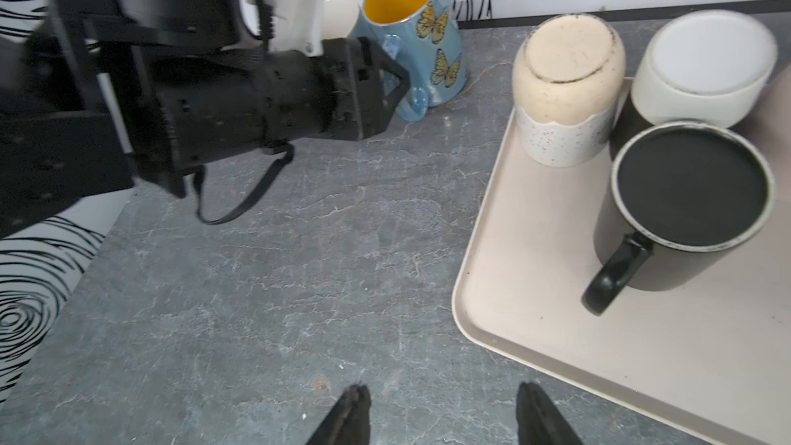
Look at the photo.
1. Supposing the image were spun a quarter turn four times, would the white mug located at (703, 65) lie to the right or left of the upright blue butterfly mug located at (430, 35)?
right
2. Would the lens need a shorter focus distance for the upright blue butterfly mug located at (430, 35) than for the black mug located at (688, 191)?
no
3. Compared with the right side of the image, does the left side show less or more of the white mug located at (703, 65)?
less
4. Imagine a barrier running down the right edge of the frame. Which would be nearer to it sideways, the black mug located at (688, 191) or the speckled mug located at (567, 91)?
the black mug
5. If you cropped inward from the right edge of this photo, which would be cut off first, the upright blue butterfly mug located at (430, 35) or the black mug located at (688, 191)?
the black mug
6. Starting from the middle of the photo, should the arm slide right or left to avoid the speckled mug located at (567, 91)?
left
